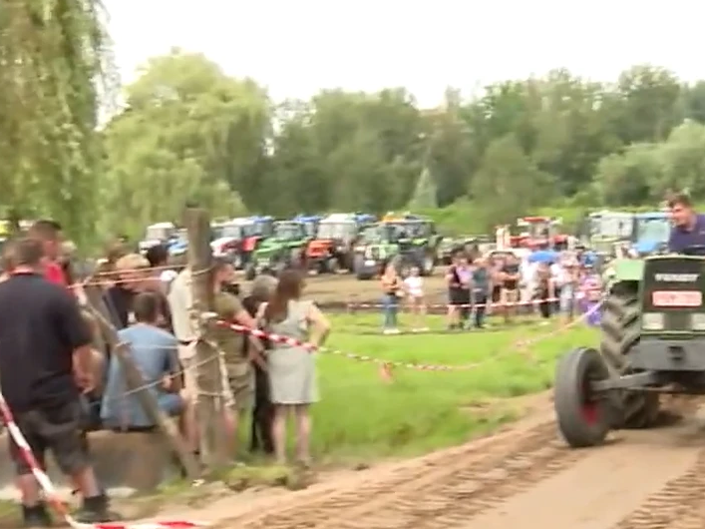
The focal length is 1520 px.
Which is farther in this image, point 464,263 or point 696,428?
point 464,263

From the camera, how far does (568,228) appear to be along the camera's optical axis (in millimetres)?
47286

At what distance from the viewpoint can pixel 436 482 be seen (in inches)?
402

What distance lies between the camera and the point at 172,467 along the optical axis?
11.1 m

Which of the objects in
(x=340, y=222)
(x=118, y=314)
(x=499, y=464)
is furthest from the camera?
(x=340, y=222)

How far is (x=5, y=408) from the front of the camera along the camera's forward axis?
8859 millimetres

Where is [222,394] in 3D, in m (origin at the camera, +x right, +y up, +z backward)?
(-0.95, -0.96, -11.26)

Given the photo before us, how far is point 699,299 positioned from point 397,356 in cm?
888

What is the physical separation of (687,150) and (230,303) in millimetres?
68592

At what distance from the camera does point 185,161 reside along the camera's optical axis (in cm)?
6036

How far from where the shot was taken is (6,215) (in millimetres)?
11990

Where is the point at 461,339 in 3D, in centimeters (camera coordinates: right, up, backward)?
(168, -116, -2334)

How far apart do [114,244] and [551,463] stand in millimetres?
4800

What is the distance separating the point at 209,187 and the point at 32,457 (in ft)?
173

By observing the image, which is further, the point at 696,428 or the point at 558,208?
the point at 558,208

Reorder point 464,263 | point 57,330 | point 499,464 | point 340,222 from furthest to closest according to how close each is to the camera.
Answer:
point 340,222
point 464,263
point 499,464
point 57,330

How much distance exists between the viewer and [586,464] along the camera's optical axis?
11125 millimetres

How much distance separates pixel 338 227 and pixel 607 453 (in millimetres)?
36466

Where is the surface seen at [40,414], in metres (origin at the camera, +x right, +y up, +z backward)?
(-1.80, -0.87, -8.93)

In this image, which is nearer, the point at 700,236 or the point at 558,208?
the point at 700,236

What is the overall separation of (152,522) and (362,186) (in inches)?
2662

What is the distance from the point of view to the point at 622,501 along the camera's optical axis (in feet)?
31.2

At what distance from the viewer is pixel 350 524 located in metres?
8.62
